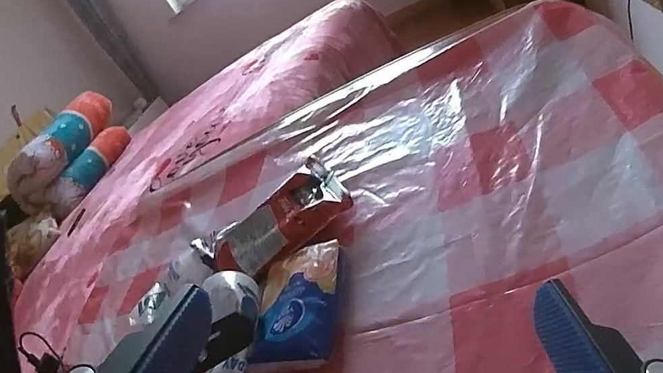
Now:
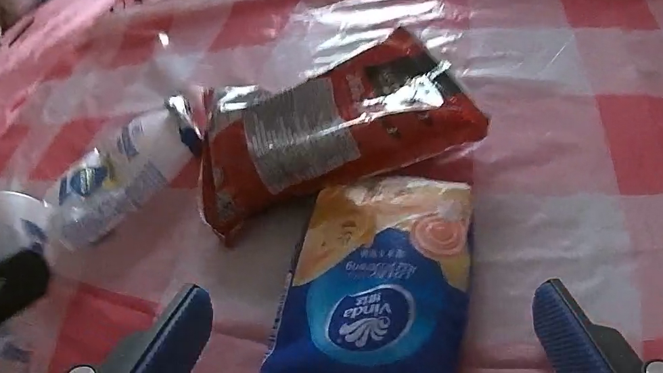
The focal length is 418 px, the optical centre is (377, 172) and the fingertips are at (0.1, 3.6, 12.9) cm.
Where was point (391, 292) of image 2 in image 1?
[293, 302]
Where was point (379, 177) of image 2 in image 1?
[297, 250]
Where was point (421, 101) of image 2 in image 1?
[315, 200]
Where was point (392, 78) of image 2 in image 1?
[304, 192]
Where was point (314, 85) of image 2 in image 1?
[261, 210]
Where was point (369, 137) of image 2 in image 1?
[290, 230]
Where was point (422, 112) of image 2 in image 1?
[313, 206]
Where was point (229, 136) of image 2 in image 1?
[223, 252]
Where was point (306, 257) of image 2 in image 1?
[264, 302]
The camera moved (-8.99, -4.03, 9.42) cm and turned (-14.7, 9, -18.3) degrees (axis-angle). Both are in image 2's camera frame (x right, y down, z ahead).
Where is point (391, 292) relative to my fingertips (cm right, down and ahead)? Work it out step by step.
Same point in image 1: (293, 302)
Lens distortion: small
Without the rotation = (293, 302) rotated by (14.7, -9, 18.3) degrees = (206, 153)
Parallax in x = 206 - 391 = -185 px
Pixels from centre = 206 - 377 = -171 px
Depth = (focal length × move right - pixels from centre × move ahead) / parallax = (418 × (-8.99) - (-171) × 9.42) / (-185) = (-3757.82 - (-1610.82)) / (-185) = -2147 / (-185) = 11.6 cm
Right of the camera = (x - centre x) × depth / focal length = (391 - 377) × 11.6 / 418 = 0.4 cm
Down from the camera = (y - centre y) × depth / focal length = (292 - 172) × 11.6 / 418 = 3.3 cm
From the fingertips = (right, down, depth) - fingertips = (0.4, 3.3, 11.6) - (0.1, 3.6, 12.9) = (0.3, -0.3, -1.3) cm
Between the fingers? yes
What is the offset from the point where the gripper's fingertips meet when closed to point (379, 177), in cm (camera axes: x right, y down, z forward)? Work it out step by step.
Same point in image 1: (297, 250)
Lens distortion: small
Without the rotation = (297, 250) rotated by (14.7, -9, 18.3) degrees = (224, 104)
Parallax in x = 224 - 379 = -155 px
Pixels from centre = 224 - 377 = -153 px
Depth = (focal length × move right - pixels from centre × move ahead) / parallax = (418 × (-8.99) - (-153) × 9.42) / (-155) = (-3757.82 - (-1441.26)) / (-155) = -2316.56 / (-155) = 14.9 cm
Right of the camera = (x - centre x) × depth / focal length = (379 - 377) × 14.9 / 418 = 0.1 cm
Down from the camera = (y - centre y) × depth / focal length = (177 - 172) × 14.9 / 418 = 0.2 cm
From the fingertips = (right, down, depth) - fingertips = (0.1, 0.2, 14.9) - (0.1, 3.6, 12.9) = (0.0, -3.4, 2.0) cm
Between the fingers? no
